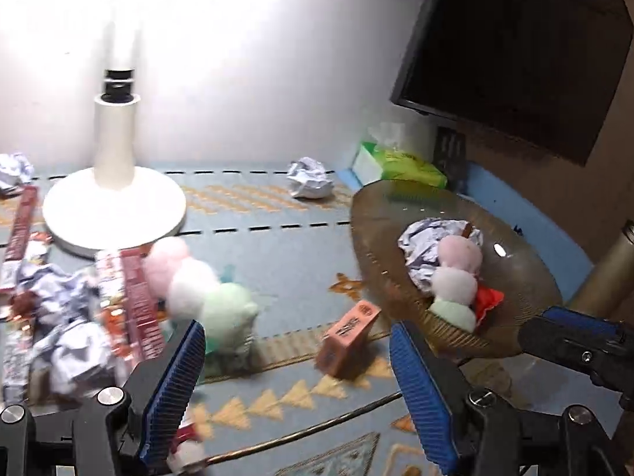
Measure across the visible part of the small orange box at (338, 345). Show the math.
True span ~ 6.8 cm
Edges: (320, 370), (372, 303)
Span in pixels = sqrt((372 - 320)**2 + (370 - 303)**2) = 85 px
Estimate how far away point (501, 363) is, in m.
0.323
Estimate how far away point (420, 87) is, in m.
0.420
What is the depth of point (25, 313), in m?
0.208
